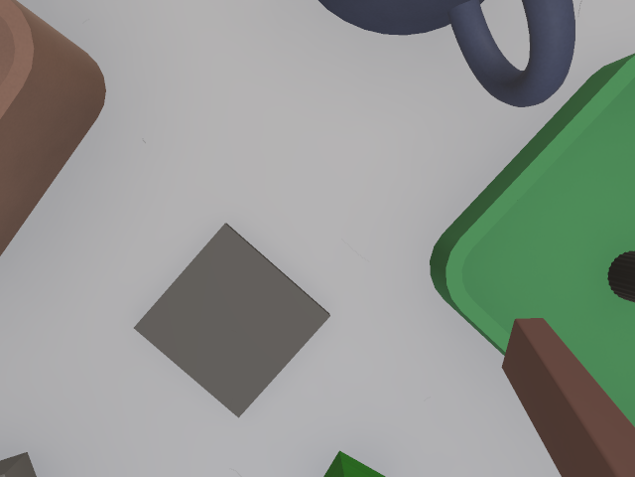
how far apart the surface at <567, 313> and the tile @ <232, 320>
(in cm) around 11.9 cm
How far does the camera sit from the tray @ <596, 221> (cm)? around 19.6 cm
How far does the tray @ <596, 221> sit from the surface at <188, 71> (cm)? around 15.3 cm
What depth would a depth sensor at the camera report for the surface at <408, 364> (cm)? around 20.0 cm
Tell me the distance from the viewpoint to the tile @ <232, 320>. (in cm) around 19.1 cm
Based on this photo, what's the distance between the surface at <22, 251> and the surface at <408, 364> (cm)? around 14.6 cm
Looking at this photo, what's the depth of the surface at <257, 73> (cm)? around 18.9 cm
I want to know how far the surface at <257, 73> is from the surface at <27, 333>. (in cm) around 12.5 cm
